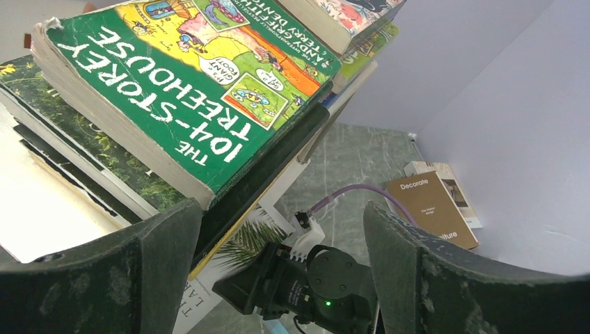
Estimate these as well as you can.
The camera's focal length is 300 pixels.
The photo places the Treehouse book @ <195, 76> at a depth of 198mm.
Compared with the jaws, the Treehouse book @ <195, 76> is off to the left.
